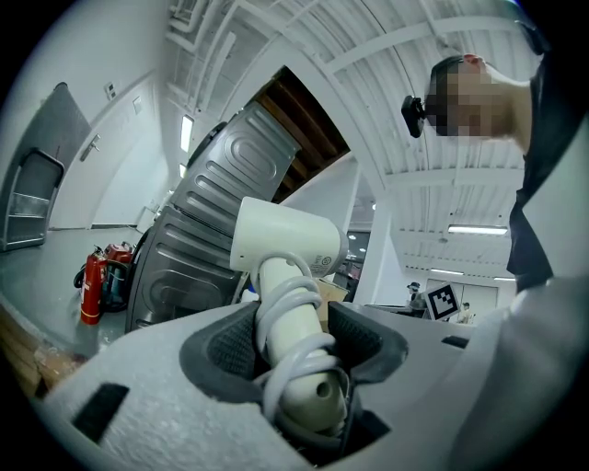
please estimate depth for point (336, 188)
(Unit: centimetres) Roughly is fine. I'd estimate 172 centimetres.
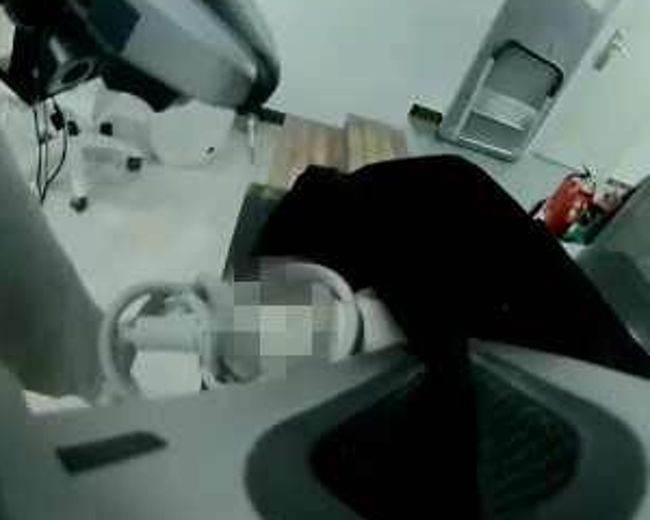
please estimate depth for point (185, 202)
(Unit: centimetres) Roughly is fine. I'd estimate 141 centimetres.
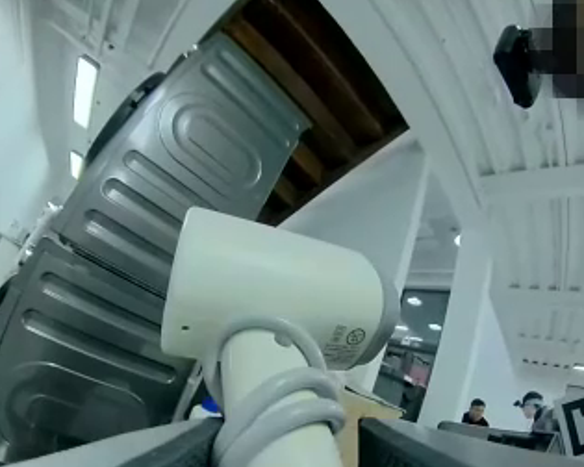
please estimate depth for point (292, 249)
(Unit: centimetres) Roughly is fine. I'd estimate 12 centimetres.
